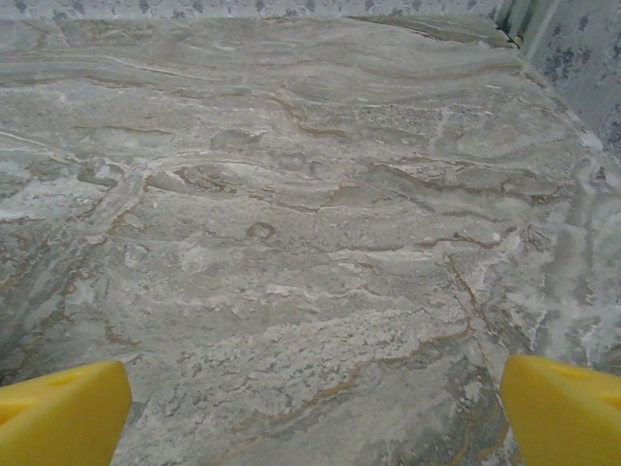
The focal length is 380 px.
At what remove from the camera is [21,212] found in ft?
0.656

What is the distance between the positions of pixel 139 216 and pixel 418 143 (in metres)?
0.176

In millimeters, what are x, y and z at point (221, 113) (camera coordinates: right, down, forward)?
(-62, -83, 262)

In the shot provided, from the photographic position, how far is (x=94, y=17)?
0.368 m

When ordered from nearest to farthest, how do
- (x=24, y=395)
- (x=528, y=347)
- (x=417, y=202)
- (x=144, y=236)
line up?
1. (x=24, y=395)
2. (x=528, y=347)
3. (x=144, y=236)
4. (x=417, y=202)

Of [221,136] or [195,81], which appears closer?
[221,136]

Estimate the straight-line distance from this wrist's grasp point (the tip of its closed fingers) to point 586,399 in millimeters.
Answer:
55

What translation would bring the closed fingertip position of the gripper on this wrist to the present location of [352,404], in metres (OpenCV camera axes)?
(0.015, 0.031, 0.052)

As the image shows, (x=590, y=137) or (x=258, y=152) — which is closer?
(x=258, y=152)

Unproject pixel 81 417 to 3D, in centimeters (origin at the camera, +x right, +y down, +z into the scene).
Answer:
(-4.7, 3.8, 7.7)

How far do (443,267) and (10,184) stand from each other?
0.241 metres

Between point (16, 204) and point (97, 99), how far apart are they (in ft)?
0.337

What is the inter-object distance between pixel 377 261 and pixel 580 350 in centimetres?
9.5

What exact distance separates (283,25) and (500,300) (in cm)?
30.9

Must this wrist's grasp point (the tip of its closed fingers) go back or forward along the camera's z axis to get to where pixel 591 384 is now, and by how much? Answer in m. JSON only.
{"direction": "back", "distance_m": 0.020}

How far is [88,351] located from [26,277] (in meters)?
0.054

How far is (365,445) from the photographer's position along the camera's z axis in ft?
0.449

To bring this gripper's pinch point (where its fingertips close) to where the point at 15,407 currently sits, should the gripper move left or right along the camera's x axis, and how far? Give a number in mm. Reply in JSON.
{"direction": "left", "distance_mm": 57}

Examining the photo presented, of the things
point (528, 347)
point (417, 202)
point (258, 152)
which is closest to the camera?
point (528, 347)

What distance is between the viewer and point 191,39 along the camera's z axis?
33.0cm

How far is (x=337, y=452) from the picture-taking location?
13.5 centimetres

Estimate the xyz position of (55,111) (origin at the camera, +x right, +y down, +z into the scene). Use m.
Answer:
(-0.175, -0.084, 0.257)

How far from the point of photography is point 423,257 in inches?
7.50

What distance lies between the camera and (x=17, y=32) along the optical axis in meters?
0.326

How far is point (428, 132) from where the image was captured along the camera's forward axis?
257 mm

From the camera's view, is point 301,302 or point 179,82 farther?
point 179,82

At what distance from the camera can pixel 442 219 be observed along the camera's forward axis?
20.7 centimetres
